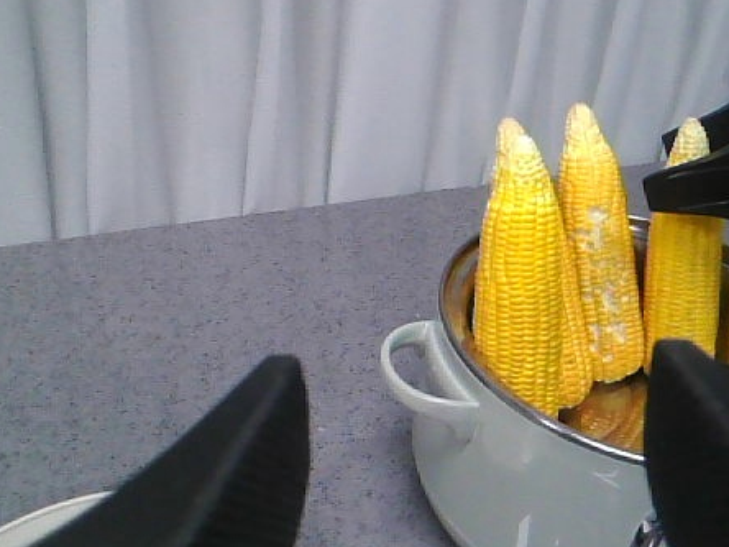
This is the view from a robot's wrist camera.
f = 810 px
- Cam view up-or-down from the tool axis for the cream plate at column 12, row 536: Down.
- gripper line to the pot at column 545, row 503, vertical (wrist cam): 0.210 meters down.
- distance, fingertips to the corn at column 593, row 194: 0.410 meters.
- side offset from the jaws to the pot at column 545, row 503: 0.039 meters to the right.
- the cream plate at column 12, row 536 depth value: 0.420 meters.
